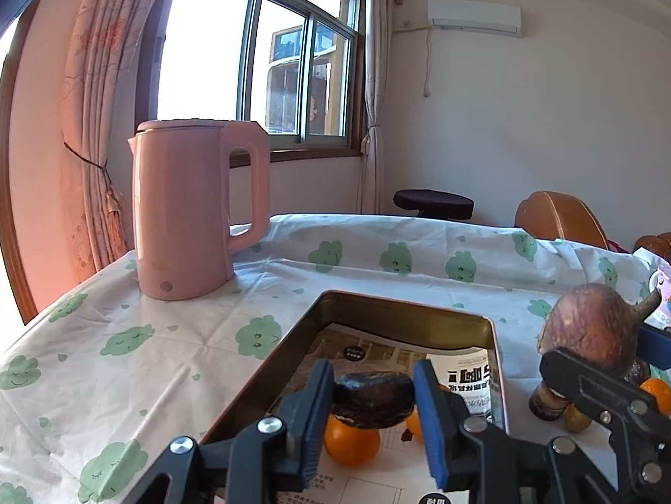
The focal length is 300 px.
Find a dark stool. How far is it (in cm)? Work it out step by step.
Position in the image: (433, 202)
Endpoints: (393, 199), (473, 209)
Size in the image = √((473 - 393)² + (209 - 199)²) = 81 px
Physical size ≈ 57.8 cm
Depth = focal length × physical size / size in the image = 300 × 57.8 / 81 = 214.1 cm
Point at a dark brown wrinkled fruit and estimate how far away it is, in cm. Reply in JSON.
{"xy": [372, 398], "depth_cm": 11.2}
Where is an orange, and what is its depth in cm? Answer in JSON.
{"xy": [352, 440], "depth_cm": 15.0}
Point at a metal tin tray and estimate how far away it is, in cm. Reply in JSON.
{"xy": [410, 307], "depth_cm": 25.5}
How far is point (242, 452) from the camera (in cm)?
6.5
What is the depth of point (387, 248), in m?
0.418
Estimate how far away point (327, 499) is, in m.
0.139
